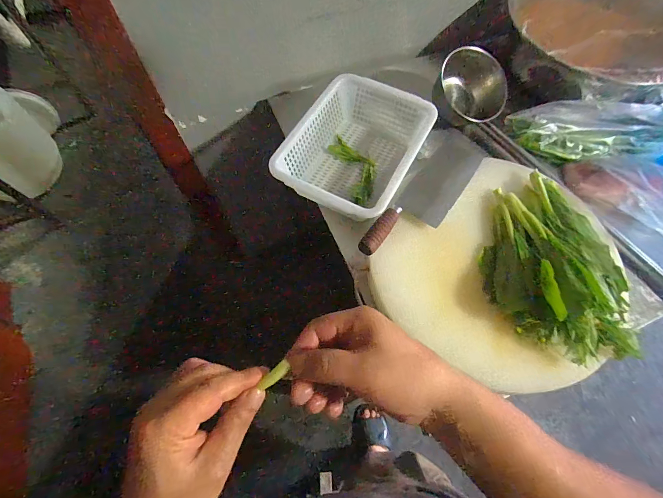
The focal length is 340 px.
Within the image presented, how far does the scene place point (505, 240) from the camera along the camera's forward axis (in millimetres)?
558

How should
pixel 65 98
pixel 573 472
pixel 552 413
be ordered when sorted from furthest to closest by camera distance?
pixel 65 98
pixel 552 413
pixel 573 472

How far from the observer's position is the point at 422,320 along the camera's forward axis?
545 mm

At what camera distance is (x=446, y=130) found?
795mm

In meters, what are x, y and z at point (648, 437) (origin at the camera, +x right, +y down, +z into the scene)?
(1.184, 0.701, 1.267)

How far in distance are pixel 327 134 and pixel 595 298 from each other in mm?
552

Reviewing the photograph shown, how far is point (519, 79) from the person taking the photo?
0.771m

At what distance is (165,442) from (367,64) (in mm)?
914

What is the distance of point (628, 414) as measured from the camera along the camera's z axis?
4.206ft

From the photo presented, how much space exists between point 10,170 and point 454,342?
6.005ft

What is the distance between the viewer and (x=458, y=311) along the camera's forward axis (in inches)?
21.29

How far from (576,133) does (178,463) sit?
870 mm

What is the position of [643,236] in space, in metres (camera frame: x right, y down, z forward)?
(0.612, -0.024, 0.667)

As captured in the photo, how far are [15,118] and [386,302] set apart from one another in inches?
71.83

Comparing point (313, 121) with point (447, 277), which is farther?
point (313, 121)

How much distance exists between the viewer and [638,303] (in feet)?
1.957

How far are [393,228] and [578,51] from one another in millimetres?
696

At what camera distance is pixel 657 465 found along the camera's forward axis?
1.240 m

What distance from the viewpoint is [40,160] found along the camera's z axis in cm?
157.2

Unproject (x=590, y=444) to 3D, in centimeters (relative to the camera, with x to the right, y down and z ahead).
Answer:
(94.7, 71.6, 124.3)

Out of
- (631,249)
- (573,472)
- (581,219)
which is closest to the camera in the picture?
(573,472)

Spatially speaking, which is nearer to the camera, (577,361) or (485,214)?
(577,361)

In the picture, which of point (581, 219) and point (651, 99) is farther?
point (651, 99)
